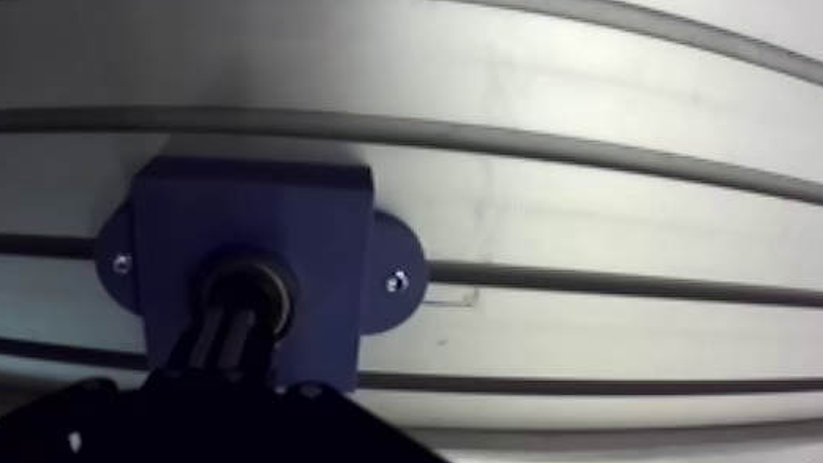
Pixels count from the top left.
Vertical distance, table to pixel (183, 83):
0 centimetres
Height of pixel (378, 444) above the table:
11 centimetres
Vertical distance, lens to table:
20 centimetres
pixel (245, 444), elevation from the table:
12 centimetres
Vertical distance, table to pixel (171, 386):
10 centimetres
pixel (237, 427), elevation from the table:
11 centimetres
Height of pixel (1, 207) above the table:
0 centimetres
